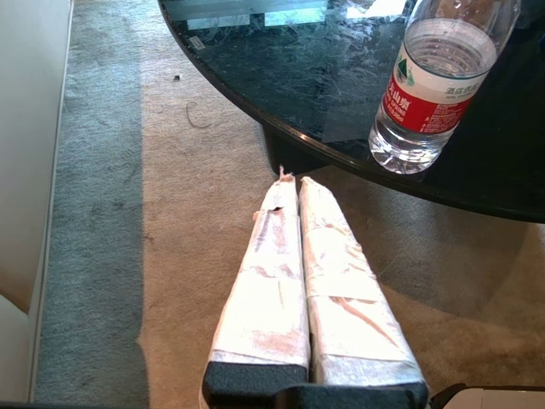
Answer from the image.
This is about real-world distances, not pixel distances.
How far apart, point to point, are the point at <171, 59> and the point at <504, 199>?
95.5 cm
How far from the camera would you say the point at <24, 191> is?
57.1 cm
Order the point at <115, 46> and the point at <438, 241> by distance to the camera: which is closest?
the point at <438, 241>
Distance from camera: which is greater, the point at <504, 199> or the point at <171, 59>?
the point at <171, 59>
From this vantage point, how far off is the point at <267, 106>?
43.1 cm
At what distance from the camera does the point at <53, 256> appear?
79.5 cm
